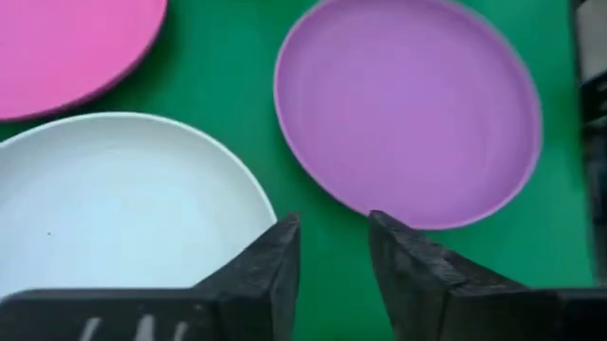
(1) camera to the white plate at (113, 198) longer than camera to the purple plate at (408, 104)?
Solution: No
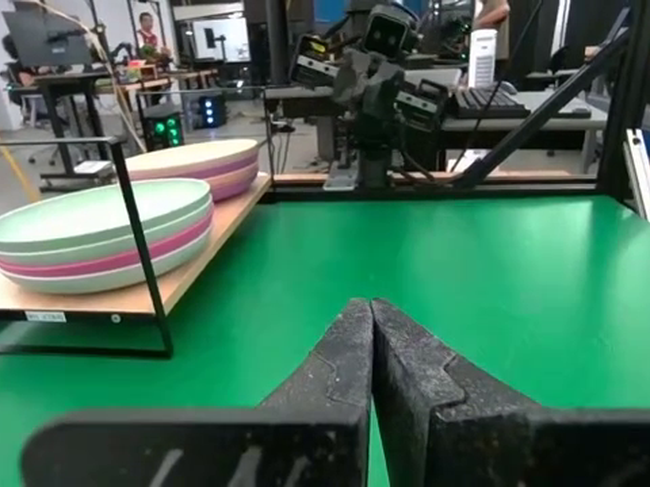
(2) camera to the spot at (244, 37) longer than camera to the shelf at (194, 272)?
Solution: Yes
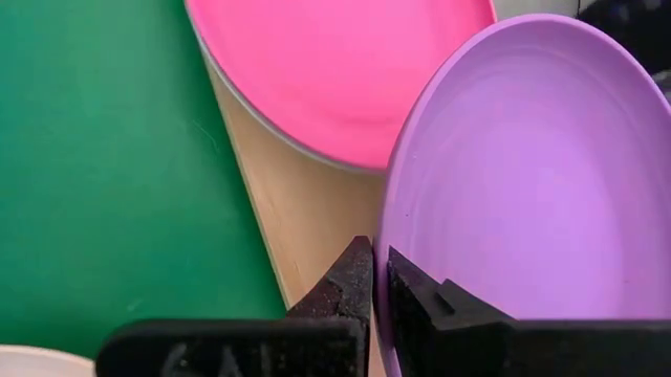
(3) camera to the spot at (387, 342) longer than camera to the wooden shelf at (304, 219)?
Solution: No
